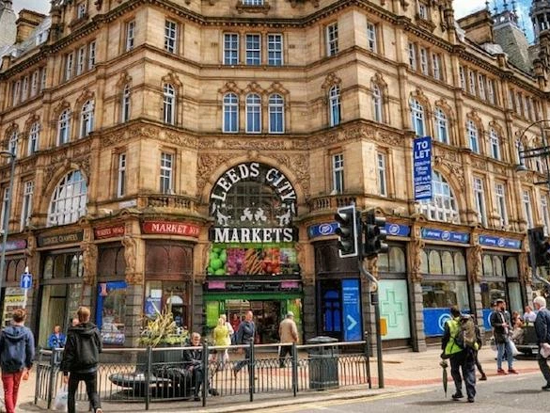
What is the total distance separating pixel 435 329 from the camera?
2297 centimetres

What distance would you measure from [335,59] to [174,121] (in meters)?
8.16

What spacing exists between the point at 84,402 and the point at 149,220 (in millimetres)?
10550

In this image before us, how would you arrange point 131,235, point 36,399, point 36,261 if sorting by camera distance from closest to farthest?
1. point 36,399
2. point 131,235
3. point 36,261

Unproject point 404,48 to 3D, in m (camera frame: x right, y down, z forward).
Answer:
(6.72, -8.16, 25.17)

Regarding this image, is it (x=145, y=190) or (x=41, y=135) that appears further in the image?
(x=41, y=135)

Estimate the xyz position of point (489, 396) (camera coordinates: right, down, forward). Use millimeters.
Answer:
(4348, 3850, 9818)

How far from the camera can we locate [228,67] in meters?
24.1

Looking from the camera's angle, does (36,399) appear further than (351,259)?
No

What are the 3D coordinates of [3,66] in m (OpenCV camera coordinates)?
(-17.67, -9.12, 32.50)

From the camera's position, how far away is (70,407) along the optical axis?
7918 mm

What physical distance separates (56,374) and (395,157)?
1726cm

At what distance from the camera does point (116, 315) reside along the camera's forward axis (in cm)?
2080

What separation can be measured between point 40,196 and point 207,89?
1060 cm

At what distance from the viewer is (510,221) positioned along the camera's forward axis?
29.2 meters

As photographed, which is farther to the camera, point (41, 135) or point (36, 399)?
point (41, 135)

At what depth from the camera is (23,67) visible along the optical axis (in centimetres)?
3030

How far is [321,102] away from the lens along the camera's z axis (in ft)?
77.1

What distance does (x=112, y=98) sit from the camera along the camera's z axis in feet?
77.6

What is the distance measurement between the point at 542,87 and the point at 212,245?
27.7 metres

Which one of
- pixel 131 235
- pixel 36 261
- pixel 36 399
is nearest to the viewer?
pixel 36 399

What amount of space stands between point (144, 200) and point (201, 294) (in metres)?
4.70
